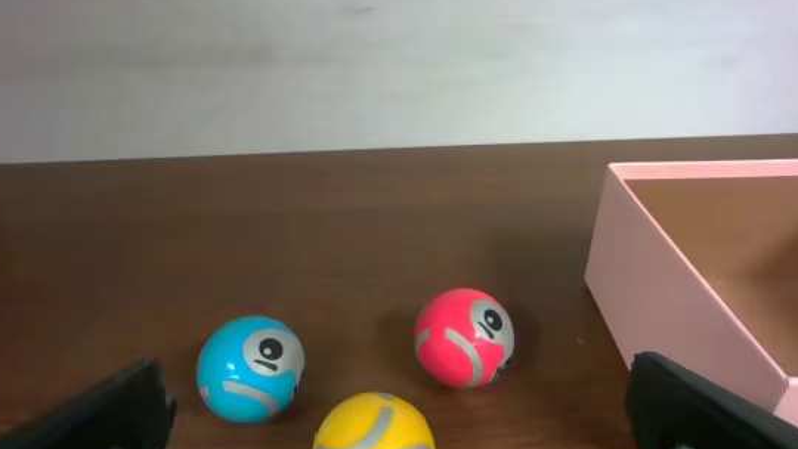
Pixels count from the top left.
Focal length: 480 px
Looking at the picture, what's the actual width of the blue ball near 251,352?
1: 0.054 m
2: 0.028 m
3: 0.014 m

1

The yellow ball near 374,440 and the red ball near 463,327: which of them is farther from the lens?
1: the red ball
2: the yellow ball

1

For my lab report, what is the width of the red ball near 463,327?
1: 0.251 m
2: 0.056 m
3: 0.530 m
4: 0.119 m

2

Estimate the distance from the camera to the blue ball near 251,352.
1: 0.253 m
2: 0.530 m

1

